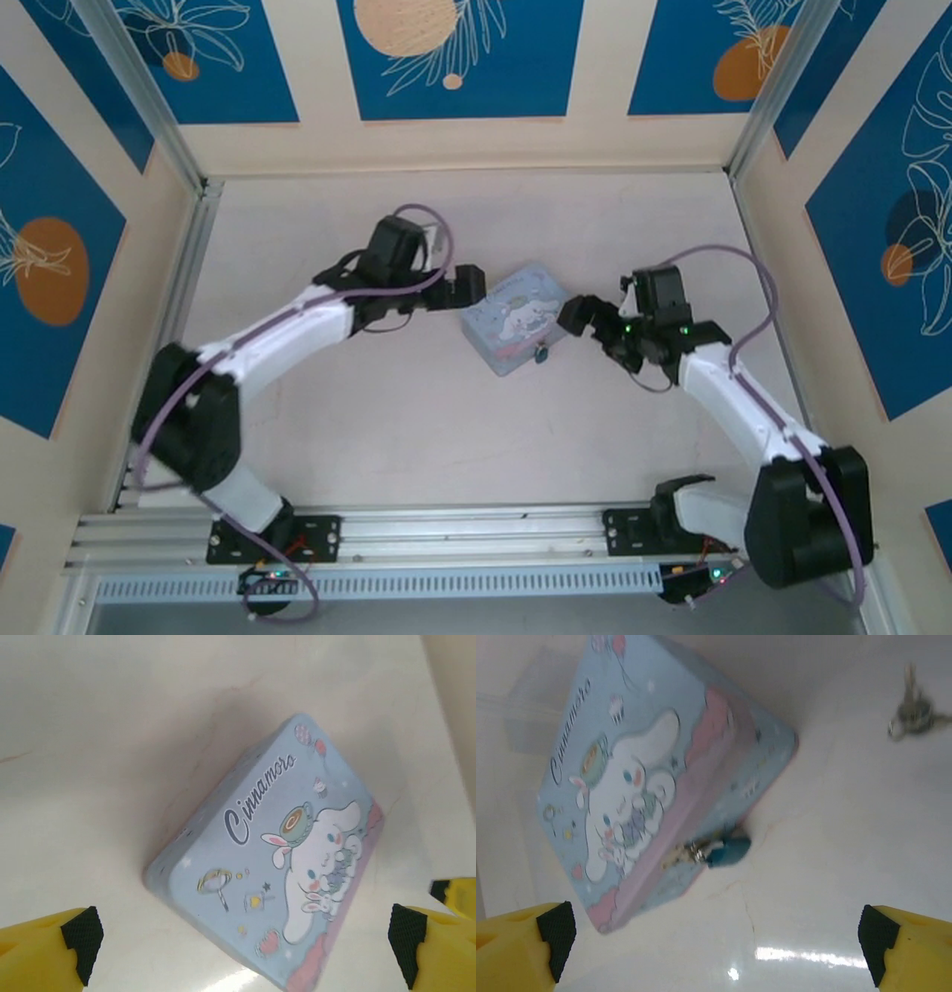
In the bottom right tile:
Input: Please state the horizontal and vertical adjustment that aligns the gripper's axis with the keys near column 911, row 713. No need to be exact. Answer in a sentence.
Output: It needs 0.10 m to the right and 0.05 m up.
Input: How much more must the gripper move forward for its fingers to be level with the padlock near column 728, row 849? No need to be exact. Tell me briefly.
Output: 0.09 m ahead.
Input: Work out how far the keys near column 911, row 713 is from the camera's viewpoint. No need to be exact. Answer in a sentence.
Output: Its depth is about 0.14 m.
